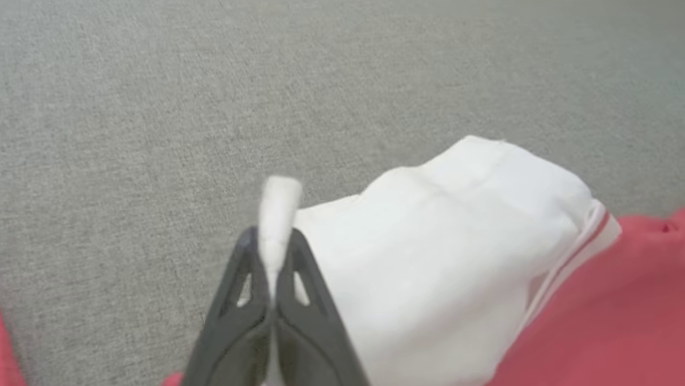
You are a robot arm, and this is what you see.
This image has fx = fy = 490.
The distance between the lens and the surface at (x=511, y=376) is 17.9 centimetres.
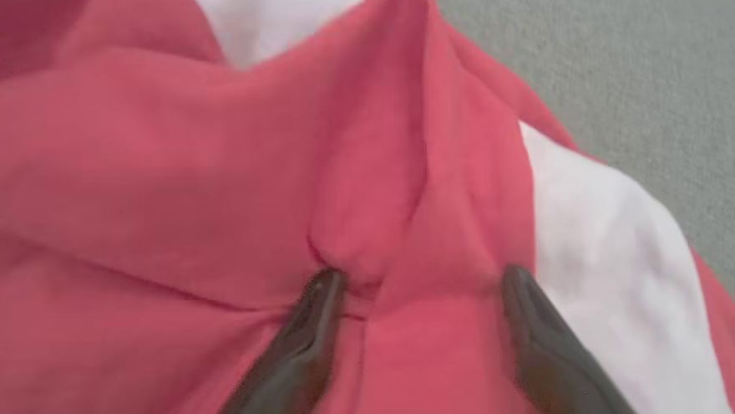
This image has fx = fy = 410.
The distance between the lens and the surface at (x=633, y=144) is 14.0 centimetres.
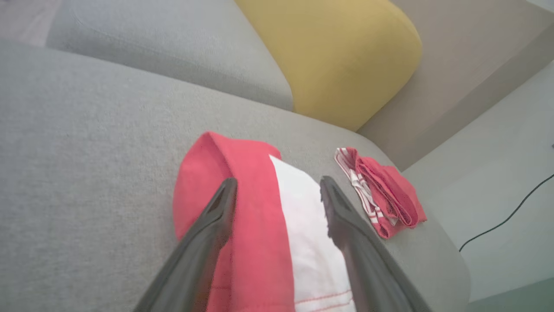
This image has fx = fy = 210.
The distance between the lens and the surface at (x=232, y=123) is 29.5 centimetres.
